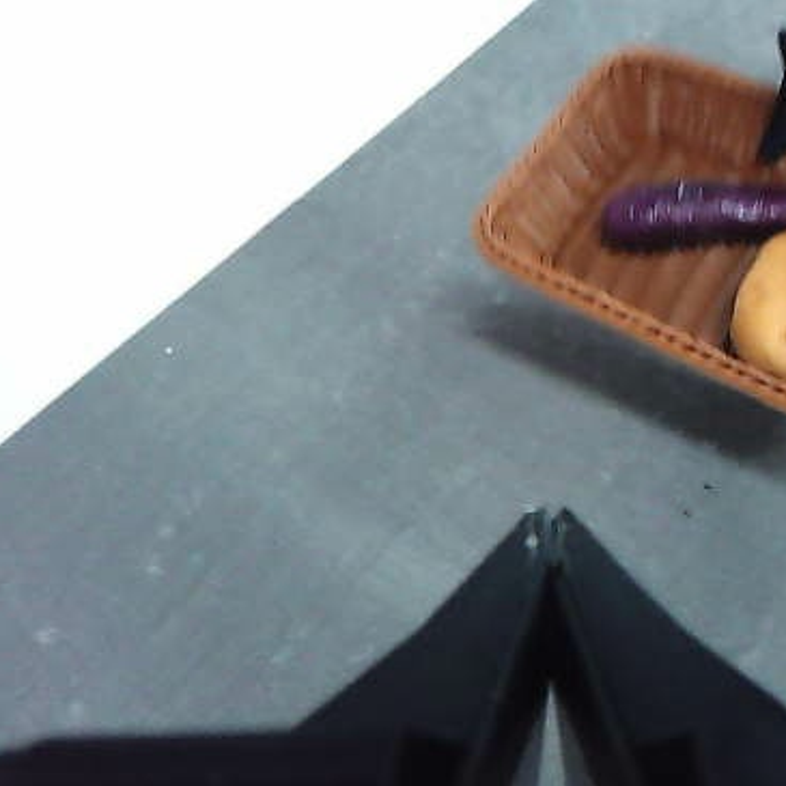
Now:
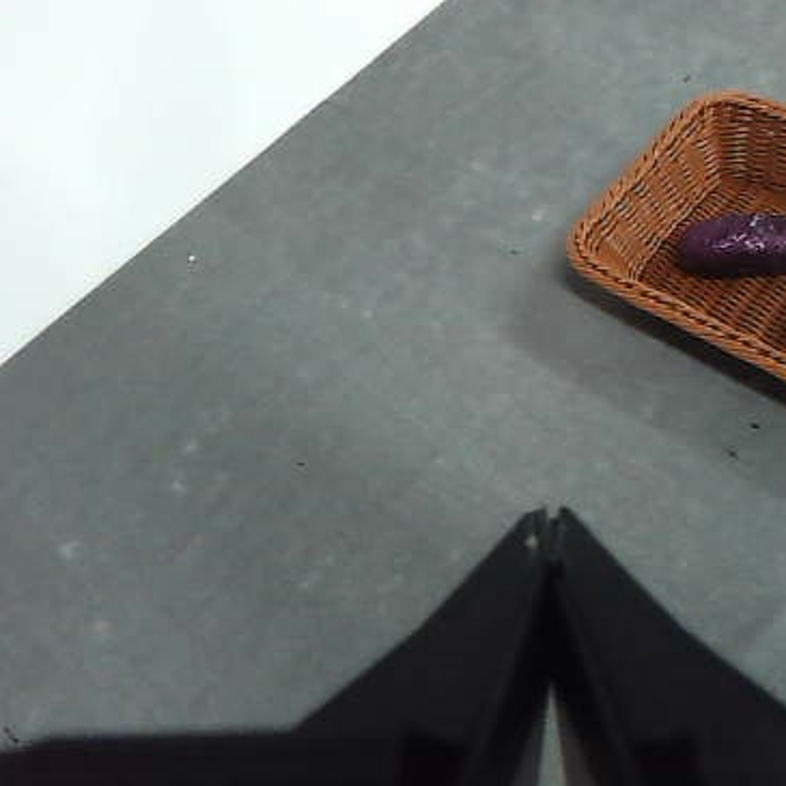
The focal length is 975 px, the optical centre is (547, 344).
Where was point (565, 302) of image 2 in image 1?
[526, 378]
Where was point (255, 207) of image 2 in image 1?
[230, 301]
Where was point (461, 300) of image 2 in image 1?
[428, 380]
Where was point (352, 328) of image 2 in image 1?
[323, 410]
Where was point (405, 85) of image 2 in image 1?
[373, 183]
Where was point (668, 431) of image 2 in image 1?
[626, 495]
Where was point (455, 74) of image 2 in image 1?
[419, 172]
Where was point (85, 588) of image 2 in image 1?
[61, 672]
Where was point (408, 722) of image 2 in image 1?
on the gripper
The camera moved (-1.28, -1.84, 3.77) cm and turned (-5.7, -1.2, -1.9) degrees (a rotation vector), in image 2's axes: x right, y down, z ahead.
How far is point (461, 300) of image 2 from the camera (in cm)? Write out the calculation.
Same point in image 1: (428, 380)
Lens distortion: small
With the camera's turn undone = (428, 380) rotated by (5.7, 1.2, 1.9) degrees = (449, 279)
Disparity in y = 279 - 300 = -21 px
Pixels from centre = 279 - 344 = -65 px
Depth = (focal length * move down - pixels from centre * move ahead) / disparity = (975 * (-1.84) - (-65) * 3.77) / (-21) = (-1794 - (-245.05)) / (-21) = -1548.95 / (-21) = 73.8 cm
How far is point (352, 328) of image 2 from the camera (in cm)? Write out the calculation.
Same point in image 1: (323, 410)
Lens distortion: small
With the camera's turn undone = (323, 410) rotated by (5.7, 1.2, 1.9) degrees = (344, 306)
Disparity in y = 306 - 328 = -22 px
Pixels from centre = 306 - 344 = -38 px
Depth = (focal length * move down - pixels from centre * move ahead) / disparity = (975 * (-1.84) - (-38) * 3.77) / (-22) = (-1794 - (-143.26)) / (-22) = -1650.74 / (-22) = 75.0 cm
